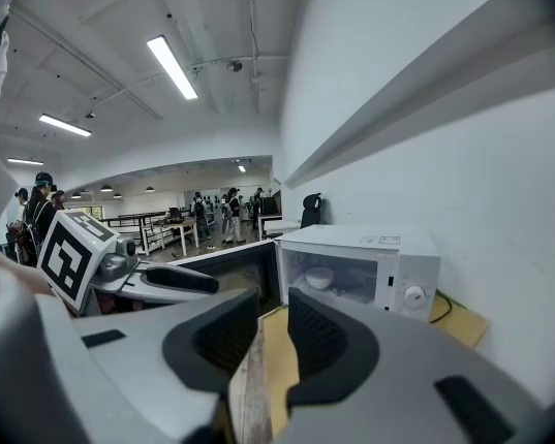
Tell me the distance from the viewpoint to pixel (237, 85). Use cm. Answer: 213.1 cm
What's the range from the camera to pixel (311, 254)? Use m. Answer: 0.686 m
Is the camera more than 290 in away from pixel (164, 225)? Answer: No
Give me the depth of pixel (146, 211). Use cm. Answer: 422.7 cm
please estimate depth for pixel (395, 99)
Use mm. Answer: 434 mm
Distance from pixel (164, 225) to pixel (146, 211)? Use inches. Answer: 83.1 in
